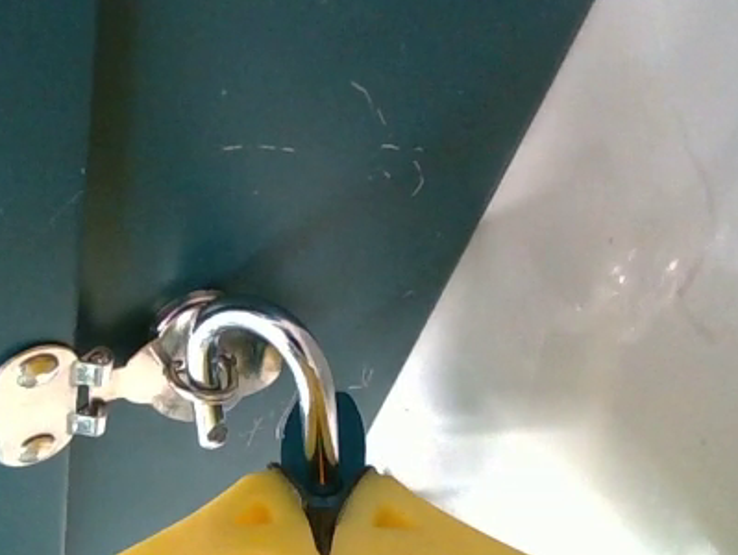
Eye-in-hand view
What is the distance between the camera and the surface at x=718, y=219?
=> I'd say 0.081 metres.
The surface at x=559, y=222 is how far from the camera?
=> The camera is 0.100 metres from the surface at x=559, y=222.
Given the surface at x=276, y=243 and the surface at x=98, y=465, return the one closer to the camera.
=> Should be the surface at x=276, y=243.
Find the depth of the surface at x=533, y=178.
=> The surface at x=533, y=178 sits about 0.102 metres away.
